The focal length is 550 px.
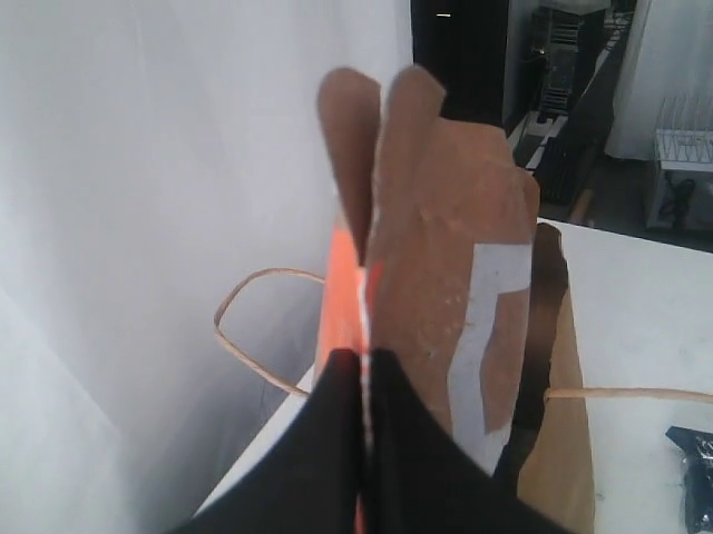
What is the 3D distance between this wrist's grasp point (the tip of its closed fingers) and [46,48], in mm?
374

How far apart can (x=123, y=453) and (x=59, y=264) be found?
0.211 m

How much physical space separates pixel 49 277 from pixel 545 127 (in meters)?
2.297

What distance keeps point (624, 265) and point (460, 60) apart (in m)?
1.755

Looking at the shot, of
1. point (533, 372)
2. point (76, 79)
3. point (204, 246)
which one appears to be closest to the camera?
point (533, 372)

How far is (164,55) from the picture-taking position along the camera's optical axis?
1.515 feet

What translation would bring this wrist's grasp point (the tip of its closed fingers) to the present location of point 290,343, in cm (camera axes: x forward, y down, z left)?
(60.3, 10.2, 8.8)

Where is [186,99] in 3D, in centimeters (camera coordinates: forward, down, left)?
(49.0, -12.7, 15.0)

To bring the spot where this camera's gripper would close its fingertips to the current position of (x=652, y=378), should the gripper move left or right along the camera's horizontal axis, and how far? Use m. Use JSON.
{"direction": "right", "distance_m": 0.301}

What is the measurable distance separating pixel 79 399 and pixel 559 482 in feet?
1.294

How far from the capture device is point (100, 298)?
1.512 feet

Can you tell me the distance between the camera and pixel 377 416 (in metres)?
0.088

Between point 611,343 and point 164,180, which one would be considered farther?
point 611,343

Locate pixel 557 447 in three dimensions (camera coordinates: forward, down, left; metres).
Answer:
(0.254, 0.095, -0.093)

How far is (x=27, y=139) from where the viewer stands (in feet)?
1.248

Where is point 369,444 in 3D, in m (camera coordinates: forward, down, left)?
(0.094, 0.035, -0.002)

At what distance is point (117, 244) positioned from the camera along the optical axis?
462 mm

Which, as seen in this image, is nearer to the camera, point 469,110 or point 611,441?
point 611,441

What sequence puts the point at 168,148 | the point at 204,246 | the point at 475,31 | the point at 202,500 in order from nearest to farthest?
the point at 168,148
the point at 204,246
the point at 202,500
the point at 475,31

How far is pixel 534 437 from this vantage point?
0.774 ft

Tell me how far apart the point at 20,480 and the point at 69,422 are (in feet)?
0.185

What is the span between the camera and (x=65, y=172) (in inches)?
16.06

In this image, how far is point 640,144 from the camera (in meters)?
2.017

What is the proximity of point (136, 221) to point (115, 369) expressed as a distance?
0.135 metres

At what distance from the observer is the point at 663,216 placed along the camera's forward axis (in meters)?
1.731

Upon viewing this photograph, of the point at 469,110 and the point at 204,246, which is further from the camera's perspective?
the point at 469,110

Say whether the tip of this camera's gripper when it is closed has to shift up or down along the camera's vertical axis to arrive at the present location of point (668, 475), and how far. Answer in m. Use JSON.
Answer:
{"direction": "down", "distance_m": 0.172}
